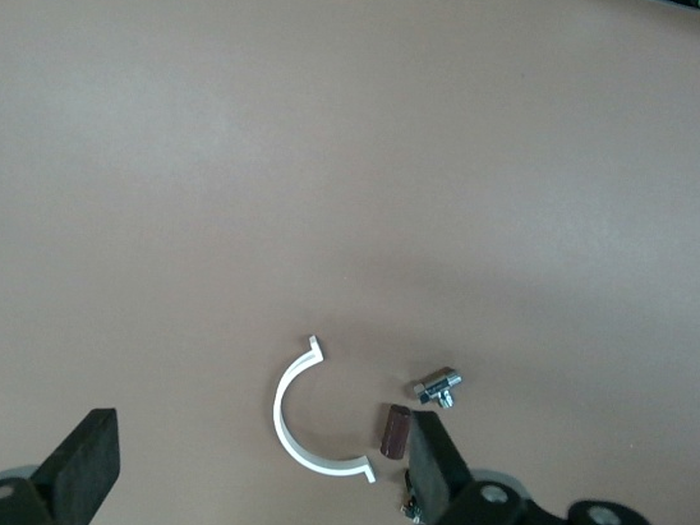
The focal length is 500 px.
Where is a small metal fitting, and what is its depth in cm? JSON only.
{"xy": [434, 387], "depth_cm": 61.3}
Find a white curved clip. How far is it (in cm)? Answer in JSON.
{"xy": [326, 466], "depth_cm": 62.9}
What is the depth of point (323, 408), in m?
0.641
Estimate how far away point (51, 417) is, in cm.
65.7
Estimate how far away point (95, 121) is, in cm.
60.9
